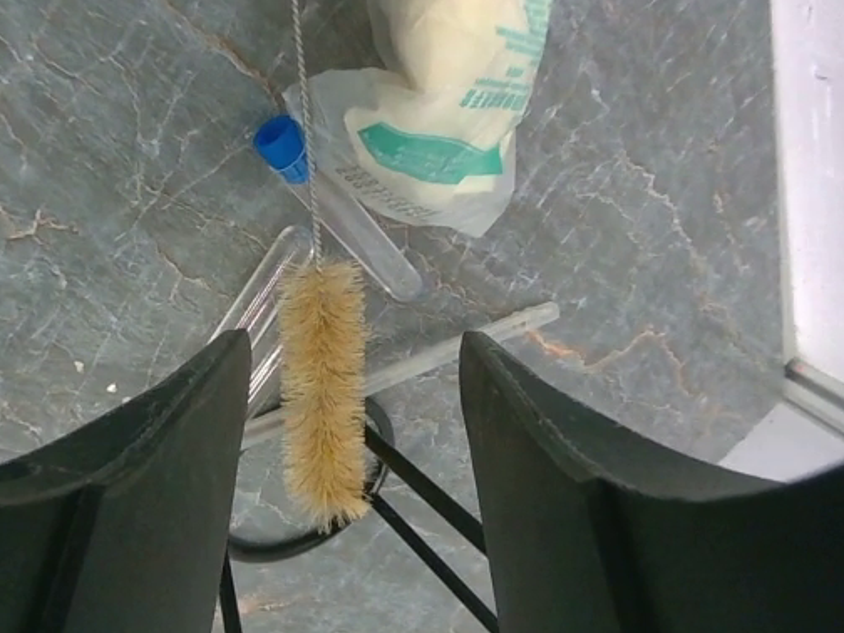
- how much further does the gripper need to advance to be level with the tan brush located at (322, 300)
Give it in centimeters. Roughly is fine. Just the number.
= 3
